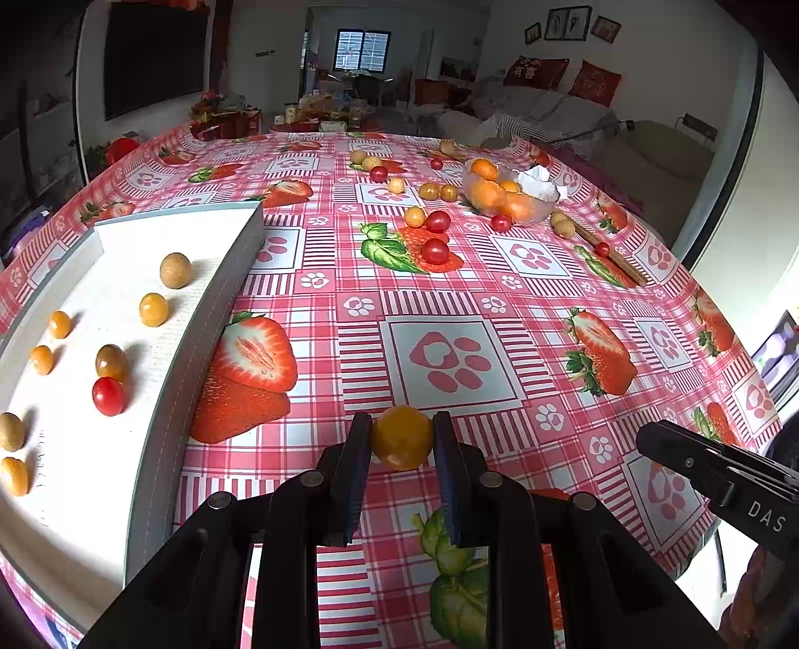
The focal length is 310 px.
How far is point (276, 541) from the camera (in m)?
0.05
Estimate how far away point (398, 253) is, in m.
0.25
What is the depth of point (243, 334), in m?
0.17
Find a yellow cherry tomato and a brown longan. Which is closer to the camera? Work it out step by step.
Yellow cherry tomato: pixel (400, 438), depth ≈ 10.9 cm
Brown longan: pixel (175, 269), depth ≈ 16.3 cm
Comparison: 10.9 < 16.3
Closer to the camera: yellow cherry tomato
